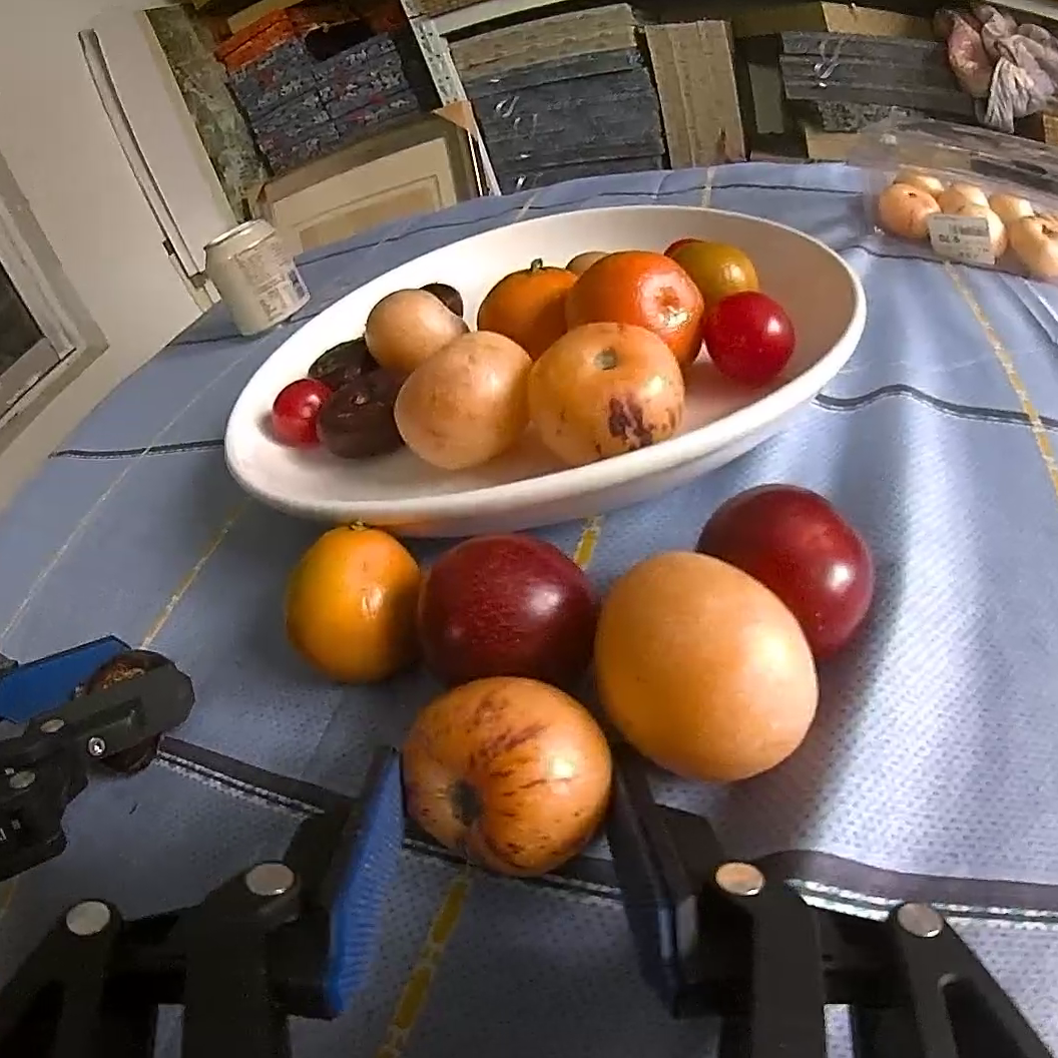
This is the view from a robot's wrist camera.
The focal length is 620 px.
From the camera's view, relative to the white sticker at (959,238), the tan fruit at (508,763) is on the left.
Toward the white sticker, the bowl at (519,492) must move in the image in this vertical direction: up.
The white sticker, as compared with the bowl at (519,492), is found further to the right in the image.
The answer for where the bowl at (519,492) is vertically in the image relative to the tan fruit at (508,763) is up.
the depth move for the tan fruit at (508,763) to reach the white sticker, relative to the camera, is farther
